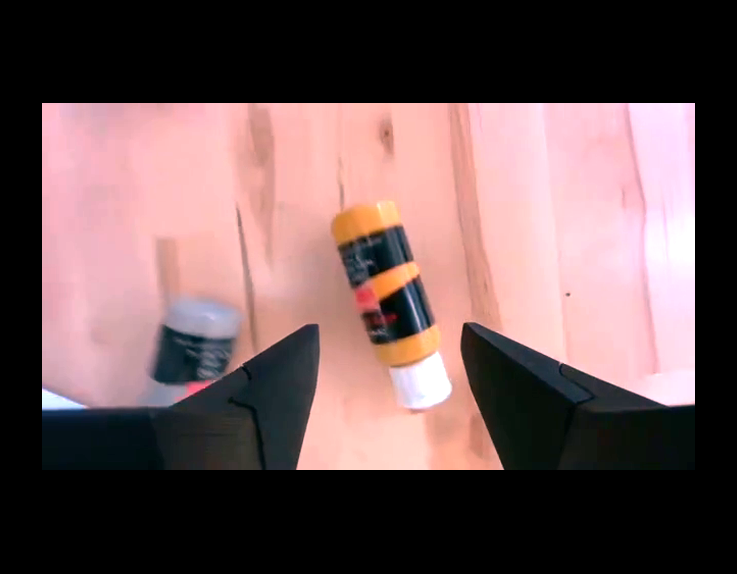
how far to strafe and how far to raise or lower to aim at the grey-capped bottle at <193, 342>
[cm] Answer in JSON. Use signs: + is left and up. {"left_cm": 8.6, "up_cm": -1.8}
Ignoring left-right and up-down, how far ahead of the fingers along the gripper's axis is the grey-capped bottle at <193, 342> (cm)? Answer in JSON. {"estimate_cm": 2.9}
